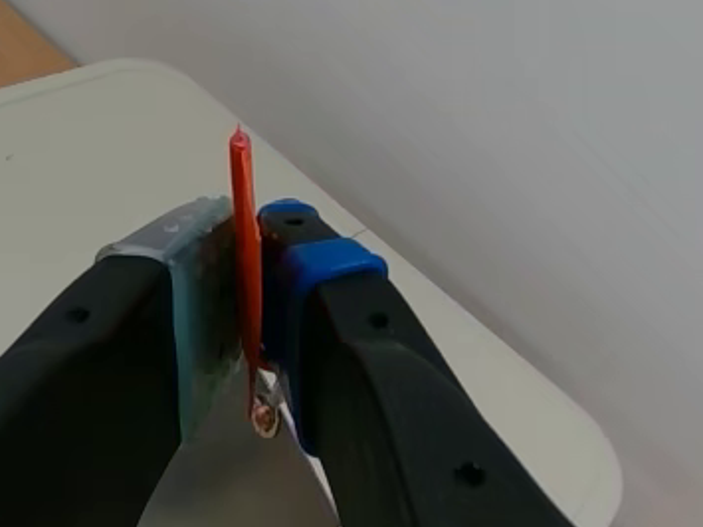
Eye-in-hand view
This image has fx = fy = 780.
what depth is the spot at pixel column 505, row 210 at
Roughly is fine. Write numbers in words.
Twenty-eight inches.

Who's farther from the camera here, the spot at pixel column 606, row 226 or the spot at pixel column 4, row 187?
The spot at pixel column 606, row 226.

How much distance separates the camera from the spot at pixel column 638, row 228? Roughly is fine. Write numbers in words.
Twenty-six inches.

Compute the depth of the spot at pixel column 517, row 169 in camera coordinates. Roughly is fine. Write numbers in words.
Twenty-seven inches.

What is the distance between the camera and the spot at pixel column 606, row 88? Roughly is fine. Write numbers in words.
Twenty-four inches.

